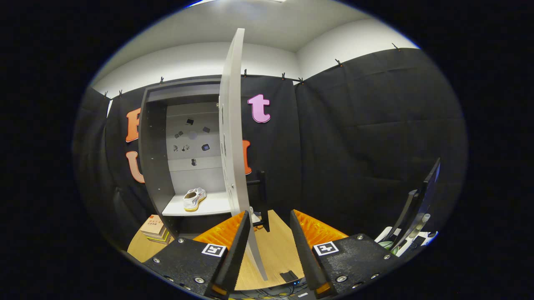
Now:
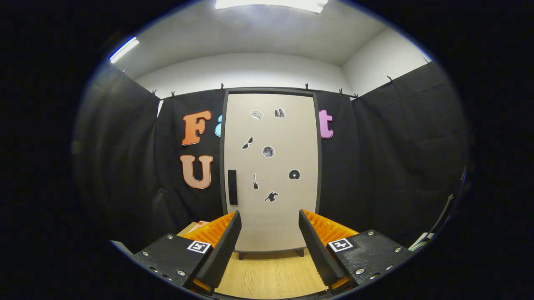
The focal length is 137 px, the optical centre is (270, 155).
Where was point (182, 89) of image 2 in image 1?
[129, 86]
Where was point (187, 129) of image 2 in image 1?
[130, 126]
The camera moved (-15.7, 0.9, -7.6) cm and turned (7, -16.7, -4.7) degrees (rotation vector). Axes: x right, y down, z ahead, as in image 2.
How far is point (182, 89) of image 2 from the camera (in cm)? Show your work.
In image 1: (129, 86)
Lens distortion: too large to triangulate
Depth ≈ 118.6 cm
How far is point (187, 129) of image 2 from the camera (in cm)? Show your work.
In image 1: (130, 126)
Lens distortion: too large to triangulate
Depth ≈ 106.4 cm
